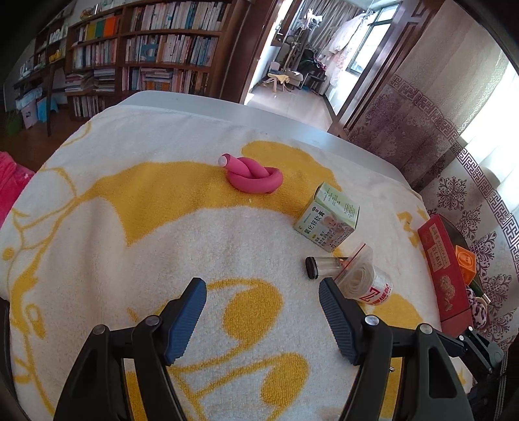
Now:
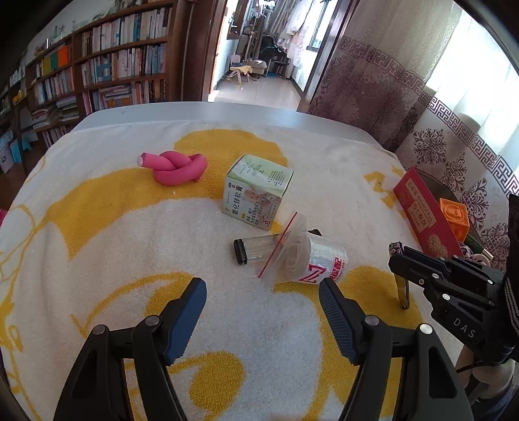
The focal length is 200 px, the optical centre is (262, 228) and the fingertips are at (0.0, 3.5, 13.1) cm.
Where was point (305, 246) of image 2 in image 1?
[369, 272]
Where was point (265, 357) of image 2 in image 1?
[325, 358]
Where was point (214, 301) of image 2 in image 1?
[289, 309]
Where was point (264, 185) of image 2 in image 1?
[342, 215]
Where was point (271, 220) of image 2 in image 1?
[337, 245]
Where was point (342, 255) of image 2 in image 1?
[389, 282]
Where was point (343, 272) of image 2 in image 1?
[388, 296]
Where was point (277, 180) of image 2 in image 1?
[350, 213]
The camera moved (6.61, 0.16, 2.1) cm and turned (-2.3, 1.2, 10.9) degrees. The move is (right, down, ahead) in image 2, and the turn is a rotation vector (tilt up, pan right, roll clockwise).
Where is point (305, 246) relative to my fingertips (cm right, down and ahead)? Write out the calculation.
In image 1: (369, 272)
Lens distortion: too large to triangulate
Depth by eye ≈ 13.5 cm
Right of the camera = (x − centre x) × depth ÷ focal length = (305 − 262) × 13.5 ÷ 200 = 2.9 cm
Down from the camera = (y − centre y) × depth ÷ focal length = (246 − 228) × 13.5 ÷ 200 = 1.2 cm
Offset = (right, down, depth) − fingertips = (2.9, 1.2, 13.5) − (0.0, 3.5, 13.1) = (2.9, -2.3, 0.4) cm
If I closed now, would that point be between the fingertips? no
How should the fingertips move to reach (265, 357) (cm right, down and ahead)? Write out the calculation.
In image 1: (325, 358)
Lens distortion: too large to triangulate
Depth by eye ≈ 11.8 cm
Right of the camera ≈ 0.2 cm
Down from the camera ≈ 9.0 cm
Offset = (right, down, depth) − fingertips = (0.2, 9.0, 11.8) − (0.0, 3.5, 13.1) = (0.2, 5.5, -1.3) cm
If I closed now, would that point be between the fingertips? no
